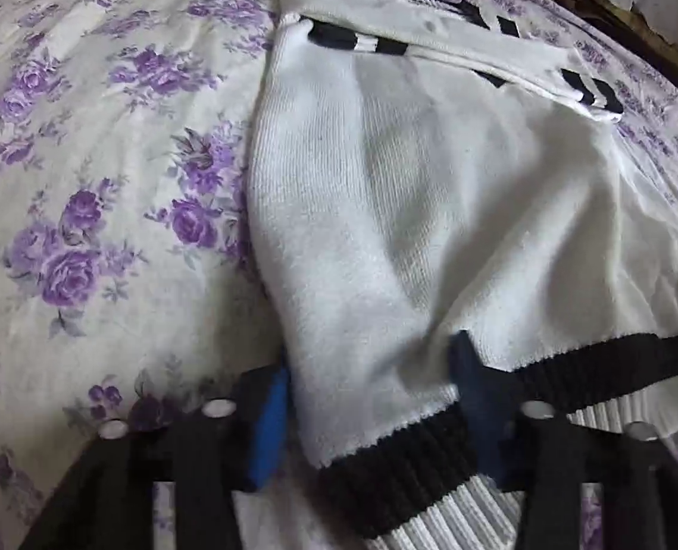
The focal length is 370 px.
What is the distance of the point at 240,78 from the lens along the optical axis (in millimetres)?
163

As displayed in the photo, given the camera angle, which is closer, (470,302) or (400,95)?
(470,302)

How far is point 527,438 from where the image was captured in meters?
0.07

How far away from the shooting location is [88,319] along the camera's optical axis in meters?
0.09

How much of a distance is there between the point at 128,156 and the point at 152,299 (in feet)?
0.20

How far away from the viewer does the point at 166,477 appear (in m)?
0.07

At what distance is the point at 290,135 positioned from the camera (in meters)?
0.15

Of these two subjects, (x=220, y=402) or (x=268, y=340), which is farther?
(x=268, y=340)

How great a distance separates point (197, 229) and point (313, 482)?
89mm

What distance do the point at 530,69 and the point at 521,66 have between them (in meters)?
0.02

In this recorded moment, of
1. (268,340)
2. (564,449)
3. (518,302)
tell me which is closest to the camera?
(564,449)

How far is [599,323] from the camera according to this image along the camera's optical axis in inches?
5.25

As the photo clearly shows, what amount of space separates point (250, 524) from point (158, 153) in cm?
13.2

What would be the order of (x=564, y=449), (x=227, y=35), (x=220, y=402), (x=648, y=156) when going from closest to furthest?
1. (x=564, y=449)
2. (x=220, y=402)
3. (x=227, y=35)
4. (x=648, y=156)

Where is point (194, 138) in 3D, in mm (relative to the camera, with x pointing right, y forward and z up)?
(-60, 136, 55)

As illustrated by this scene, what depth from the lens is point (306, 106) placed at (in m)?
0.17

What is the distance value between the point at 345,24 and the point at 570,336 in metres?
0.24

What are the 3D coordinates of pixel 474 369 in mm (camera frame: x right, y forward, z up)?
(37, 96, -27)

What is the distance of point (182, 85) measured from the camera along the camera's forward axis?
0.15 meters

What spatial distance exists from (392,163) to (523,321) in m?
0.09

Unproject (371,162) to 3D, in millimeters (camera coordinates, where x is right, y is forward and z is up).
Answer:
(14, 158, 50)

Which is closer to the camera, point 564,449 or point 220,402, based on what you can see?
point 564,449

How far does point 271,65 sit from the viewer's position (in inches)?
6.92
